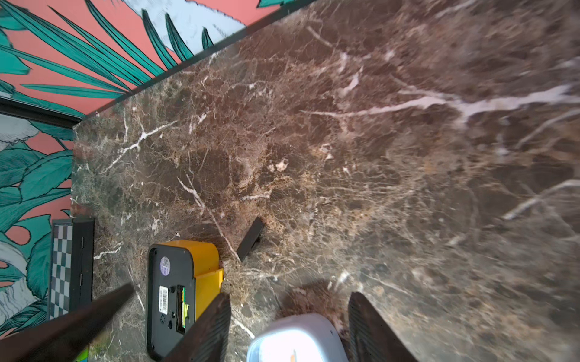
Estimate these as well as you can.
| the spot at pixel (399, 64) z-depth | 19 centimetres |
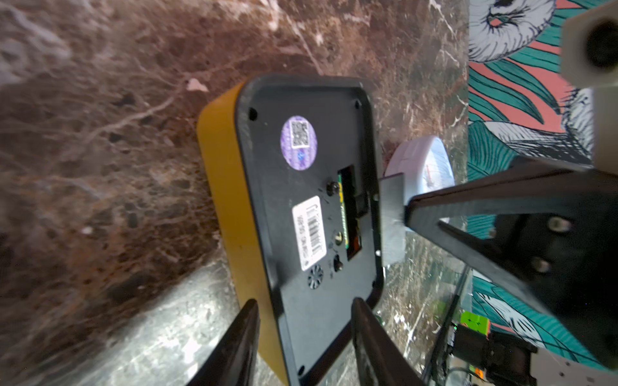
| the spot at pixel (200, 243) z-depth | 11 centimetres |
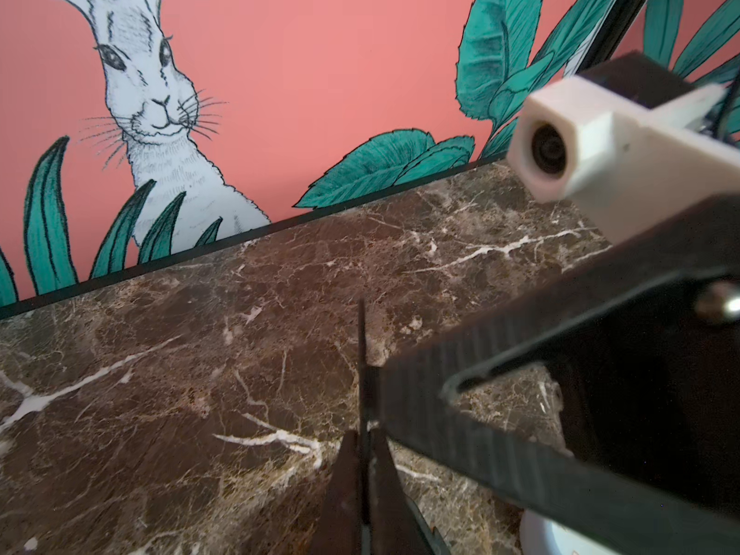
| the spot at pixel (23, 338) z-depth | 25 centimetres |
